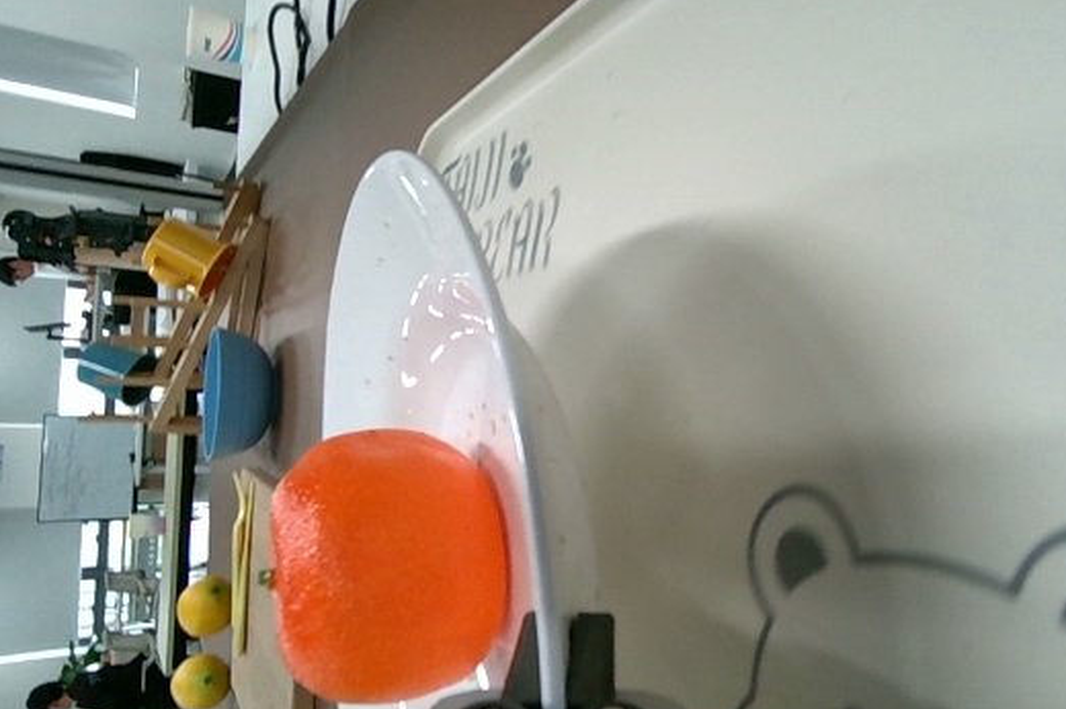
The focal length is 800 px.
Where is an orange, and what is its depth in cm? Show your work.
Pixel: (386, 523)
Edge pixels: (383, 432), (396, 700)
Span in pixels = sqrt((396 - 383)^2 + (700 - 432)^2) = 268 px
Real span ≈ 6.8 cm
Distance from the camera = focal length * real span / span in pixels = 800 * 6.8 / 268 = 20.3 cm
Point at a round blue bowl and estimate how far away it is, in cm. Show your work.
Pixel: (240, 392)
Edge pixels: (238, 335), (238, 451)
Span in pixels = 451 - 335 = 116 px
Real span ≈ 11.2 cm
Distance from the camera = focal length * real span / span in pixels = 800 * 11.2 / 116 = 77.2 cm
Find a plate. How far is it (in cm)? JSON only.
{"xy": [427, 355], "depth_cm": 25.3}
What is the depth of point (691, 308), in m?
0.221
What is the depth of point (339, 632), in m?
0.186
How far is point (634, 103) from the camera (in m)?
0.251
